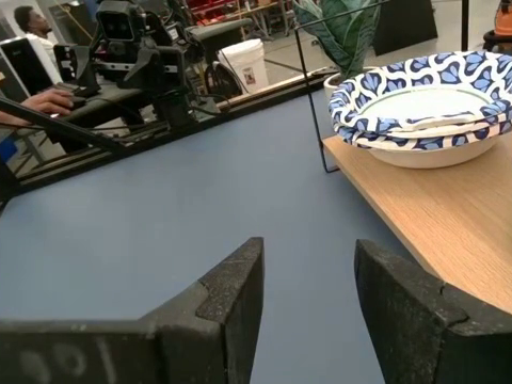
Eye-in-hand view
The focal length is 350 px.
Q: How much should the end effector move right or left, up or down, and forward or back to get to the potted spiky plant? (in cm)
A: 8.3 centimetres right; 9.7 centimetres up; 43.1 centimetres forward
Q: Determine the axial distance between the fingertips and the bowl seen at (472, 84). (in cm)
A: approx. 26.2 centimetres
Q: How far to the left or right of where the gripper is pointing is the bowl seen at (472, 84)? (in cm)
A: 18.3 centimetres right
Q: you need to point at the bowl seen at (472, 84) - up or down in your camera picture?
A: up
